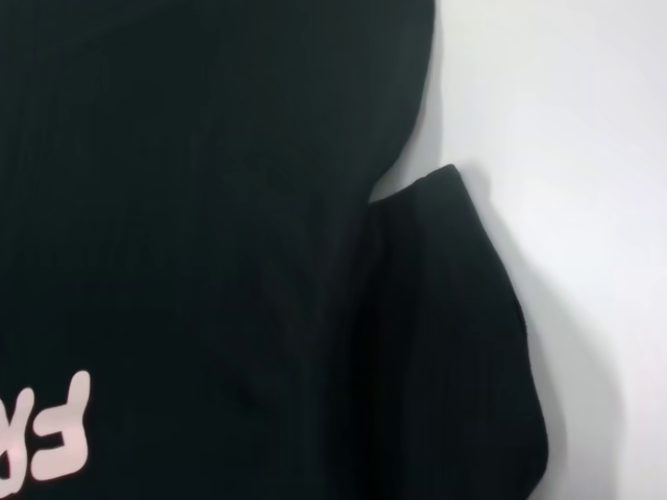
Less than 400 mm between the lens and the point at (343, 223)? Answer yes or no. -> Yes
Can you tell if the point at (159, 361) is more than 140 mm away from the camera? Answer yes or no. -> Yes
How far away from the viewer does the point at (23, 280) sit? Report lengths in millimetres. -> 350
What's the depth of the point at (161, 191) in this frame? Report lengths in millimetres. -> 326
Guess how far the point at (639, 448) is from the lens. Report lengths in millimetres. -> 186
